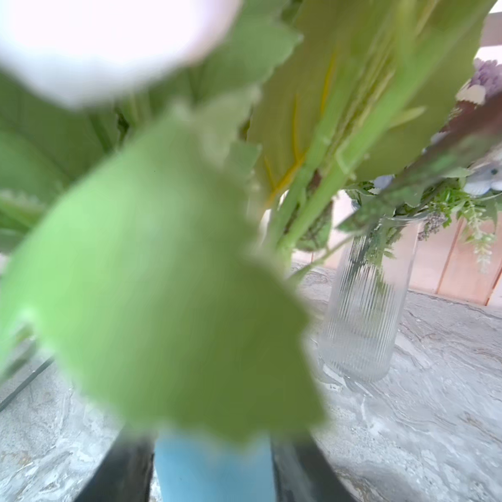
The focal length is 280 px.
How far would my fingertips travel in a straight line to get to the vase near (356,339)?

30 centimeters.

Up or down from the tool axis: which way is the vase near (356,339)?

Down.

